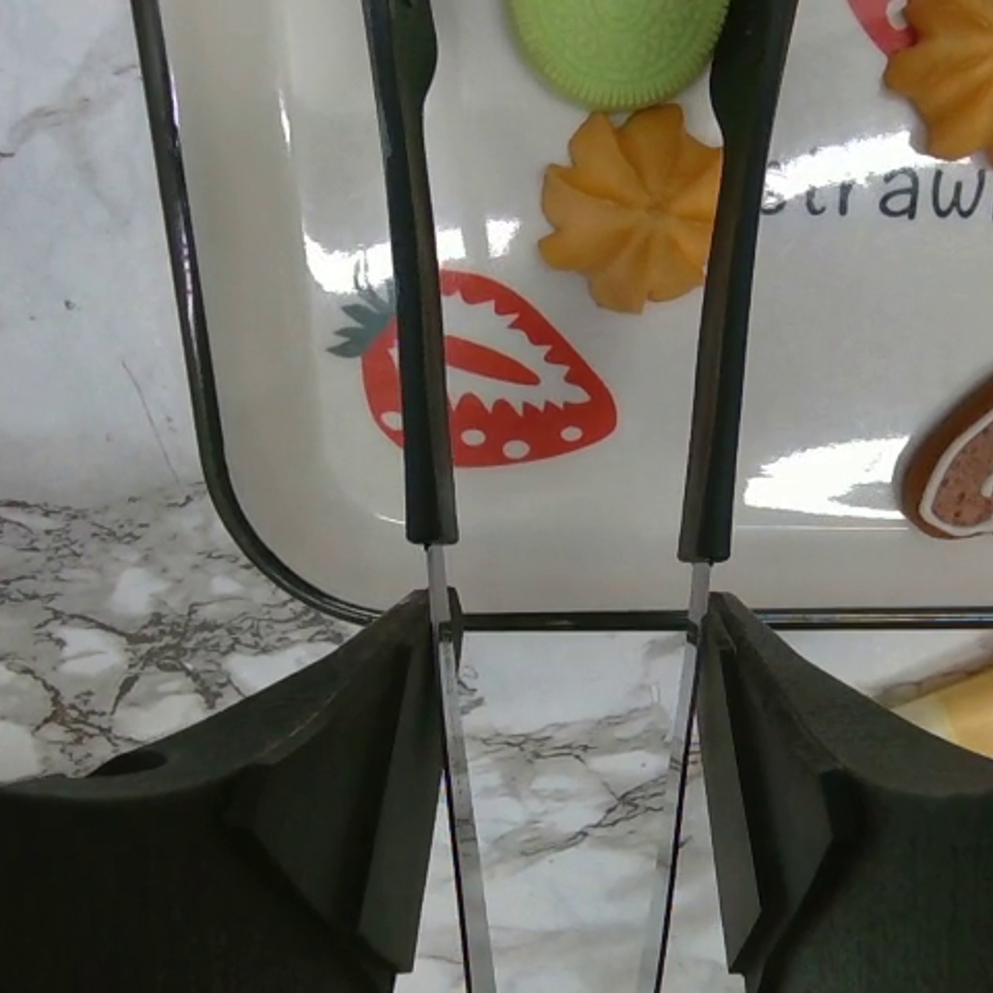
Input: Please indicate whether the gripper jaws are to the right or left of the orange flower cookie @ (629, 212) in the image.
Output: left
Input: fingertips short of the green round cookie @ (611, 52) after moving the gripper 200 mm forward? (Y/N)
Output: N
